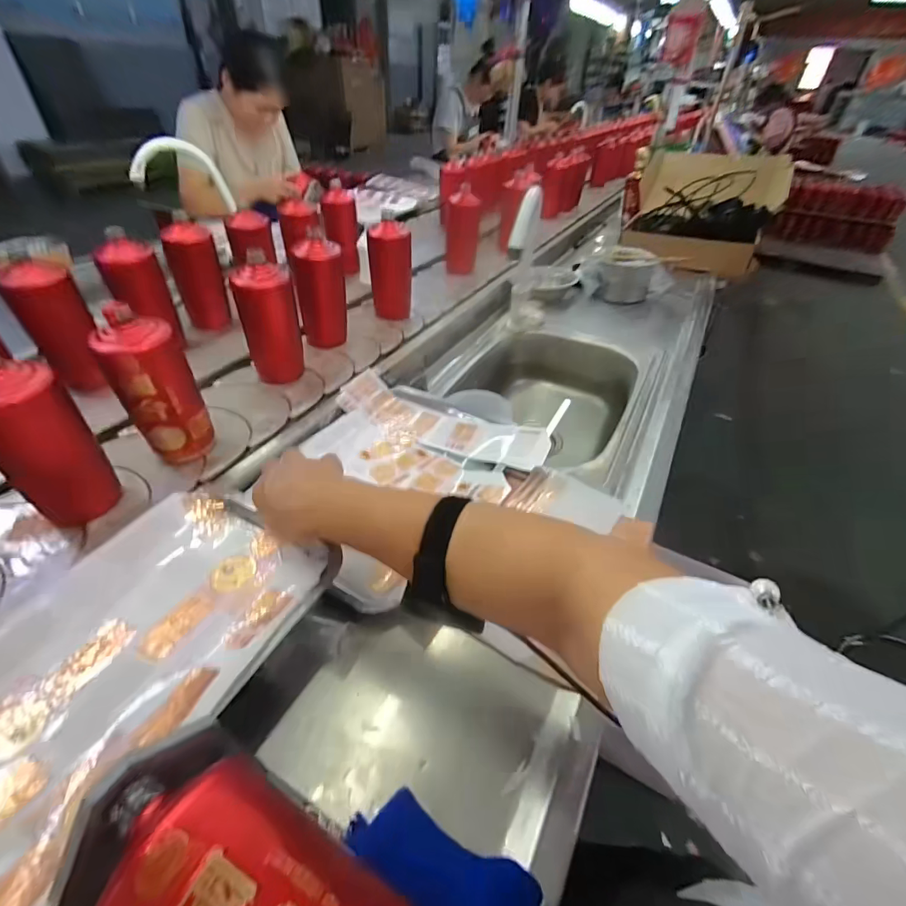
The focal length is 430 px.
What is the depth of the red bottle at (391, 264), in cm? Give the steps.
Edge pixels: (388, 219), (390, 321)
Actual span ≈ 20.5 cm
Span in pixels = √((390 − 388)² + (321 − 219)²) = 102 px
Distance from the camera = focal length × actual span / span in pixels = 430 × 20.5 / 102 = 86.4 cm
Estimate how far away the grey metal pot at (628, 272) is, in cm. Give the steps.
Edge pixels: (597, 274), (655, 274)
Actual span ≈ 14.4 cm
Span in pixels = 655 − 597 = 58 px
Distance from the camera = focal length × actual span / span in pixels = 430 × 14.4 / 58 = 106.8 cm
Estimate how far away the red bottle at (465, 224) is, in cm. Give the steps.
Edge pixels: (465, 183), (460, 276)
Actual span ≈ 23.4 cm
Span in pixels = √((465 − 460)² + (276 − 183)²) = 93 px
Distance from the camera = focal length × actual span / span in pixels = 430 × 23.4 / 93 = 108.2 cm
